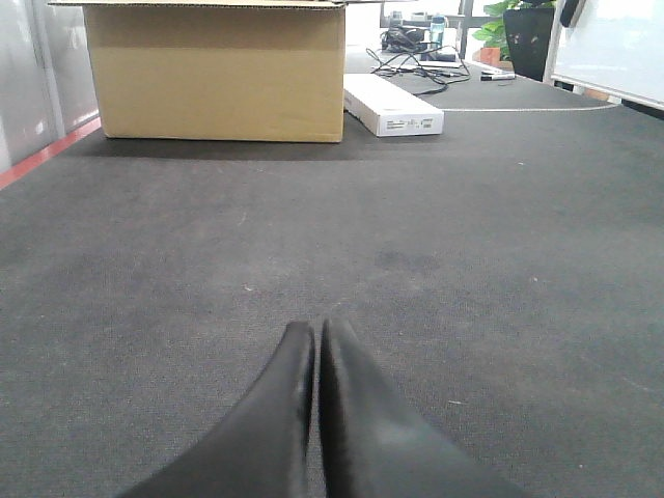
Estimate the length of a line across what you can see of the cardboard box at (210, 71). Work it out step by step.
Actual size: about 44.4 cm
Edges: (93, 71), (342, 71)
Size in the image = 342 - 93 = 249 px
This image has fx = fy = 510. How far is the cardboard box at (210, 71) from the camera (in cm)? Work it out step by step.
Distance from the camera = focal length * actual size / size in the image = 510 * 44.4 / 249 = 90.9 cm
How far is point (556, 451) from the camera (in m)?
0.310
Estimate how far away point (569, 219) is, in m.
0.645
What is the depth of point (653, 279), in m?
0.506
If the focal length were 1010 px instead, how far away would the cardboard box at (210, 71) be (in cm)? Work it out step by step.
Distance from the camera = focal length * actual size / size in the image = 1010 * 44.4 / 249 = 180.1 cm
